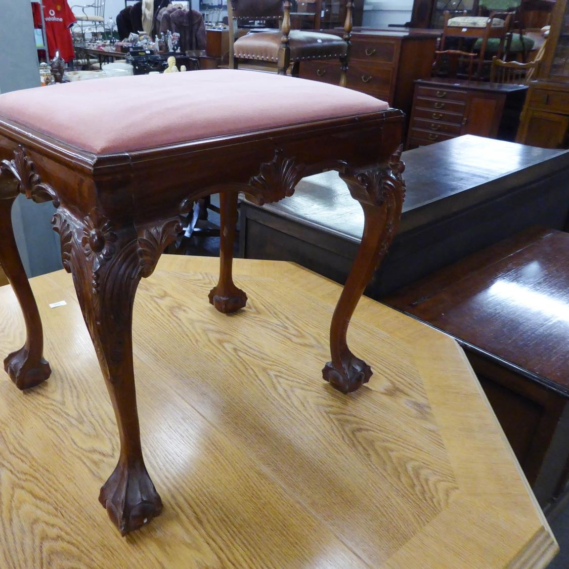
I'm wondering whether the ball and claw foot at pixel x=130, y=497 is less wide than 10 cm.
yes

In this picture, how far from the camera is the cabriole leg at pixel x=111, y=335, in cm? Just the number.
84.4

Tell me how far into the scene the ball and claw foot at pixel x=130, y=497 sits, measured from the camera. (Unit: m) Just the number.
0.944

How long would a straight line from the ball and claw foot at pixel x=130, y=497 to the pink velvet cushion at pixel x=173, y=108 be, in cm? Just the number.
51.9

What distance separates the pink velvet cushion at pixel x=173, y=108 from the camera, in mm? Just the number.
870

